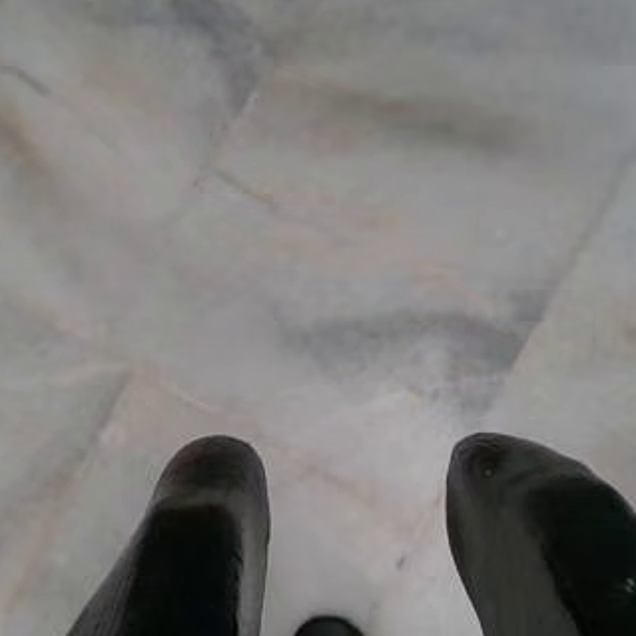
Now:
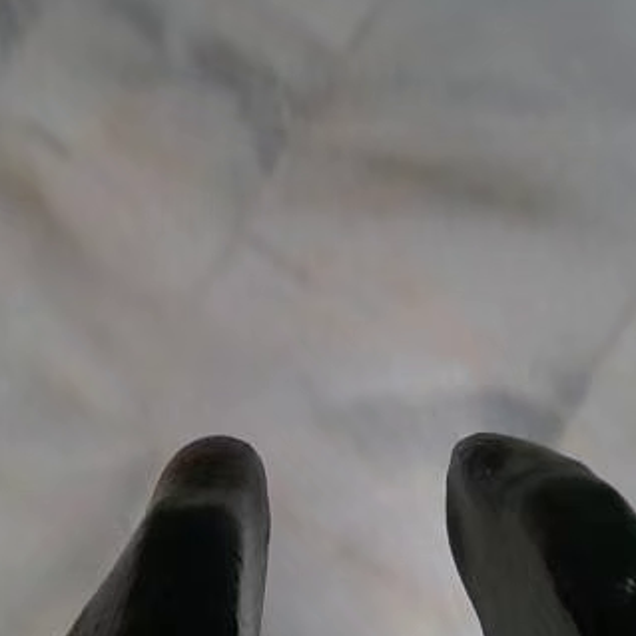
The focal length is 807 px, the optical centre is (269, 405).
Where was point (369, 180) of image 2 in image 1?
[337, 116]
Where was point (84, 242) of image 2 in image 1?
[60, 175]
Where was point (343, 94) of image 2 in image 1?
[313, 37]
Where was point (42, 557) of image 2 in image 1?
[13, 473]
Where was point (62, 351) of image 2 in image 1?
[37, 277]
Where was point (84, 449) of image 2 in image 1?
[56, 370]
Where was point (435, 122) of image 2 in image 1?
[401, 63]
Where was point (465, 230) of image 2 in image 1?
[428, 162]
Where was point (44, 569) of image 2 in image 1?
[15, 485]
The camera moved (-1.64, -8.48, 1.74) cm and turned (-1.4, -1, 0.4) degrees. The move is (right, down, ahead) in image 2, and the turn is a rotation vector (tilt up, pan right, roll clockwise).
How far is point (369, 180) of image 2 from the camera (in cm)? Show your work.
Match in image 1: (337, 116)
Lens distortion: small
Corrected for the turn = (337, 116) rotated by (1.4, 1, -0.4) degrees = (350, 93)
Parallax in y = 93 - 180 = -87 px
Pixels from centre = 93 - 405 = -312 px
Depth = (focal length * move down - pixels from centre * move ahead) / parallax = (807 * (-8.48) - (-312) * 1.74) / (-87) = (-6843.36 - (-542.88)) / (-87) = -6300.48 / (-87) = 72.4 cm
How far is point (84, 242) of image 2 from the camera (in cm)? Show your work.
Match in image 1: (60, 175)
Lens distortion: small
Corrected for the turn = (60, 175) rotated by (1.4, 1, -0.4) degrees = (72, 156)
Parallax in y = 156 - 242 = -86 px
Pixels from centre = 156 - 405 = -249 px
Depth = (focal length * move down - pixels from centre * move ahead) / parallax = (807 * (-8.48) - (-249) * 1.74) / (-86) = (-6843.36 - (-433.26)) / (-86) = -6410.1 / (-86) = 74.5 cm
